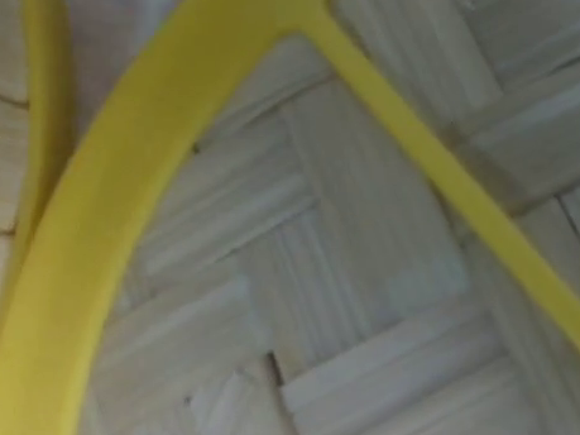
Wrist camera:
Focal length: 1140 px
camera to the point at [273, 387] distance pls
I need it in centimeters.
~13.5 cm
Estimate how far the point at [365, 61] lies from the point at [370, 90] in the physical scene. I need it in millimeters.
~4 mm
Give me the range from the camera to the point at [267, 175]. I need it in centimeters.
~13.7 cm
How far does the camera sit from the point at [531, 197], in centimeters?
~13.1 cm
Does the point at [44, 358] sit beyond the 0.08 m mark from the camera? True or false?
true
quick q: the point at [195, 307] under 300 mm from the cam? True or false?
true
